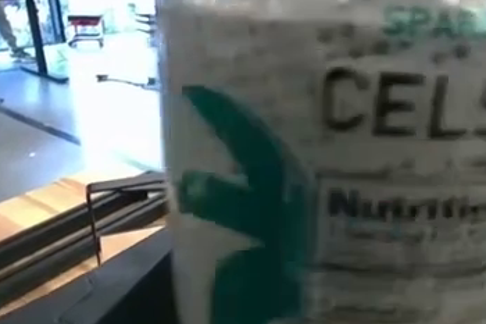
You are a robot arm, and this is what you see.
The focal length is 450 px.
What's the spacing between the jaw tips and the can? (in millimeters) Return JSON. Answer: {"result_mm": 58}
